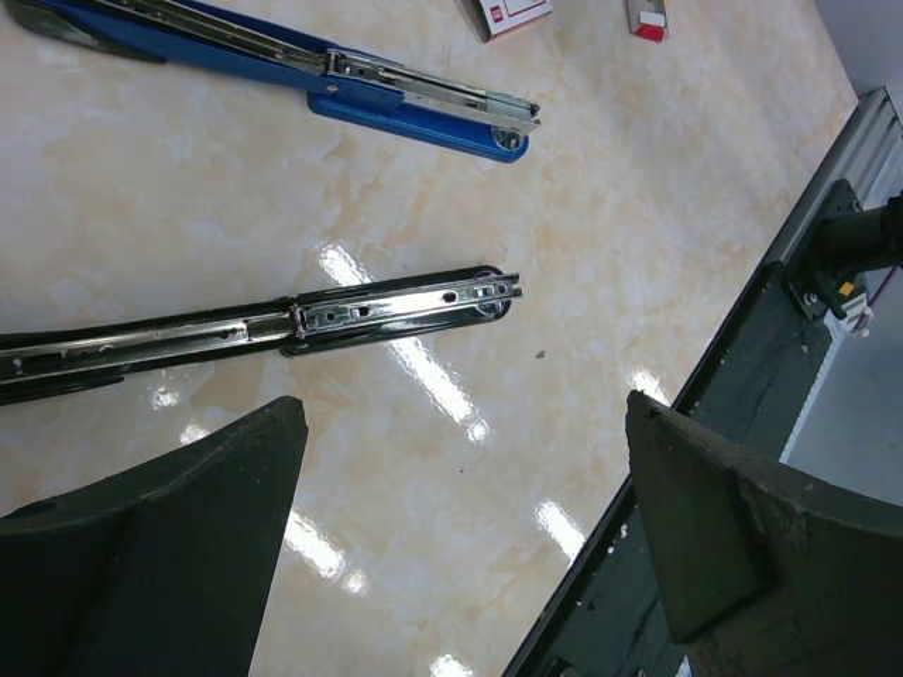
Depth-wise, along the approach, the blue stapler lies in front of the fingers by 8.5 in.
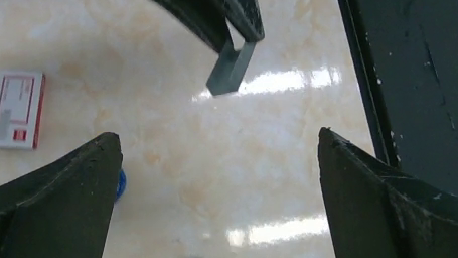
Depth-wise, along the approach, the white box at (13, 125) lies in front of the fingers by 4.3 in.
